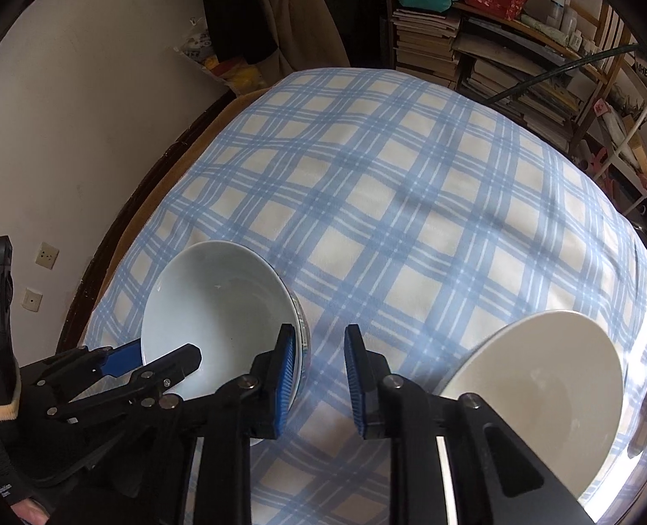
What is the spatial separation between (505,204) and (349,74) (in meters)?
0.24

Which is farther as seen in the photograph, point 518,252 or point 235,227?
point 235,227

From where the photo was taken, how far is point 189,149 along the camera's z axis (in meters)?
0.35

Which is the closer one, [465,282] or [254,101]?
[465,282]

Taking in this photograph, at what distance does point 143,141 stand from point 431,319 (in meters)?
1.04

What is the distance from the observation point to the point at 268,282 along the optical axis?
0.449 ft

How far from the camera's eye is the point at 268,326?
157mm

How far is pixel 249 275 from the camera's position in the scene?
0.14 meters

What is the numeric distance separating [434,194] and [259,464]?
233mm

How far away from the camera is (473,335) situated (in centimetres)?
14.4

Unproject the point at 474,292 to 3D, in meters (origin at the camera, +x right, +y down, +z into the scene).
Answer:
(0.101, 0.020, 0.153)

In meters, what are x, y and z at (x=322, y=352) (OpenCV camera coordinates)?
(-0.001, 0.055, 0.155)

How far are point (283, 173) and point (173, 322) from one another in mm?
148

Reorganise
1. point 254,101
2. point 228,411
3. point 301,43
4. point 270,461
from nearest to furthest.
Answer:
point 228,411, point 270,461, point 254,101, point 301,43

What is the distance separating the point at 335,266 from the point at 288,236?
0.04 meters

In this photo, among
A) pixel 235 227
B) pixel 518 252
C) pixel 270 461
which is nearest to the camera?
pixel 270 461

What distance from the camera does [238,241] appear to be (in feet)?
0.64

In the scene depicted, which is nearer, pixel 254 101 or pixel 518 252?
pixel 518 252

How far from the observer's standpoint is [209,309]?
0.16 m

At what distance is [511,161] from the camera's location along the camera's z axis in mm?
179

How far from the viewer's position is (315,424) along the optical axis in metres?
0.14

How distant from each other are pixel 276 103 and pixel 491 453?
35.2cm

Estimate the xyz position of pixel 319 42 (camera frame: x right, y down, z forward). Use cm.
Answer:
(-0.8, -68.2, 59.6)
